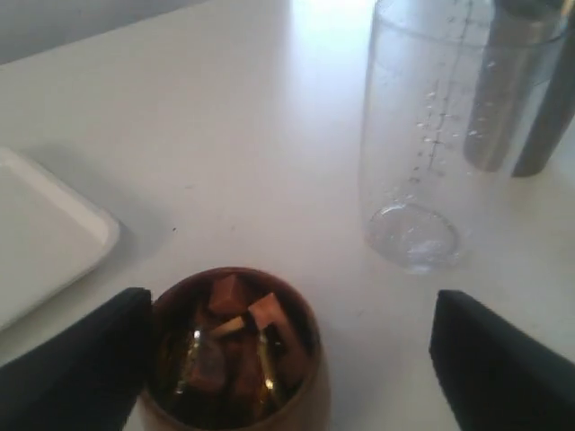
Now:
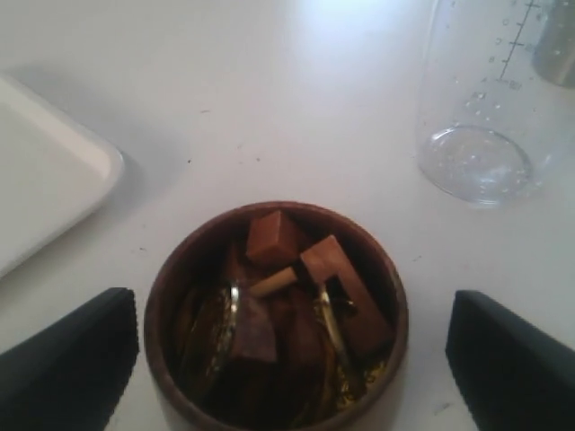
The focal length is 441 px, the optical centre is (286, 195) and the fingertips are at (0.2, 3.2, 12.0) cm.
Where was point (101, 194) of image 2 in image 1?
[98, 256]
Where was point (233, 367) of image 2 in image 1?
[192, 387]
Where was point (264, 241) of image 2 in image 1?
[221, 297]
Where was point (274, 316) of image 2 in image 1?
[227, 353]
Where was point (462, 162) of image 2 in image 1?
[398, 235]
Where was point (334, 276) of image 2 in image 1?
[272, 323]
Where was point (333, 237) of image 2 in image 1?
[273, 294]
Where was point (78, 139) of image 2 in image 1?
[82, 210]
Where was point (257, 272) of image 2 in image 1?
[216, 320]
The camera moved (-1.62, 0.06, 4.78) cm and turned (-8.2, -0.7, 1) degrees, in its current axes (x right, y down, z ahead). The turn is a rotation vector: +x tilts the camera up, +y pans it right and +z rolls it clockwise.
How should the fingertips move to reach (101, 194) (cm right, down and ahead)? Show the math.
Same point in image 1: (98, 256)
Lens distortion: small
With the camera's turn undone = (98, 256) rotated by (8.2, 0.7, -1) degrees = (107, 196)
Parallax in x = 107 - 101 = 6 px, too small to triangulate
Depth: about 21.6 cm
Right of the camera = (x - centre x) * depth / focal length = (101 - 286) * 21.6 / 441 = -9.1 cm
Down from the camera = (y - centre y) * depth / focal length = (194 - 195) * 21.6 / 441 = 0.0 cm
From the fingertips = (right, down, depth) - fingertips = (-9.1, 0.0, 21.6) - (0.2, 3.2, 12.0) = (-9.3, -3.2, 9.6) cm
Is that point where the fingertips would close? no
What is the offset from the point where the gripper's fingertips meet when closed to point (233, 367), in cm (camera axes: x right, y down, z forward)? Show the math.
Same point in image 1: (192, 387)
Lens distortion: small
With the camera's turn undone = (192, 387) rotated by (8.2, 0.7, -1) degrees = (205, 317)
Parallax in y = 317 - 367 = -50 px
Pixels from centre = 317 - 195 = 122 px
Depth = (focal length * move down - pixels from centre * move ahead) / parallax = (441 * 0.06 - 122 * 4.78) / (-50) = (26.46 - 583.16) / (-50) = -556.7 / (-50) = 11.1 cm
Right of the camera = (x - centre x) * depth / focal length = (233 - 286) * 11.1 / 441 = -1.3 cm
Down from the camera = (y - centre y) * depth / focal length = (367 - 195) * 11.1 / 441 = 4.3 cm
From the fingertips = (right, down, depth) - fingertips = (-1.3, 4.3, 11.1) - (0.2, 3.2, 12.0) = (-1.5, 1.1, -0.9) cm
Is that point where the fingertips would close? yes
